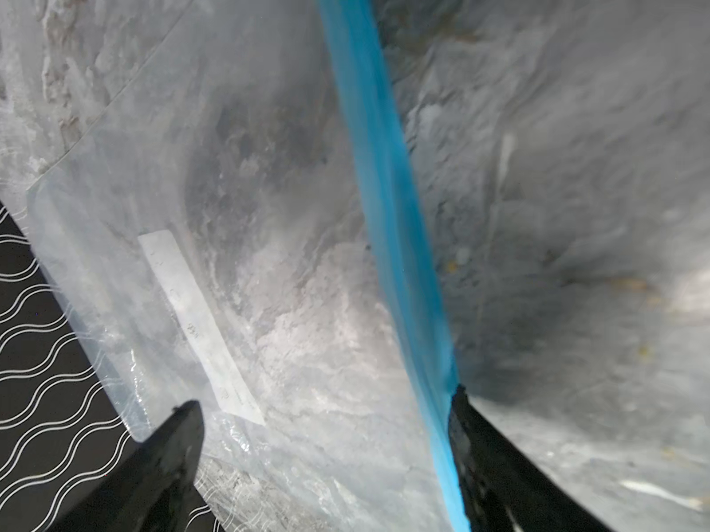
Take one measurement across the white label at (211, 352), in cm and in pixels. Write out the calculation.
Actual size ~ 14.1 cm
Edge pixels: (152, 233), (244, 418)
Size in pixels = sqrt((244 - 152)**2 + (418 - 233)**2) = 207 px
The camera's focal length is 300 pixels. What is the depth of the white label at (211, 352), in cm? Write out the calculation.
Distance from the camera = focal length * actual size / size in pixels = 300 * 14.1 / 207 = 20.4 cm
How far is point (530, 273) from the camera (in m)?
0.076
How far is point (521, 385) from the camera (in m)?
0.089
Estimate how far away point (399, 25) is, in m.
0.070
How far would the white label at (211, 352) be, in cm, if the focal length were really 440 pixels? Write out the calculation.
Distance from the camera = focal length * actual size / size in pixels = 440 * 14.1 / 207 = 30.0 cm
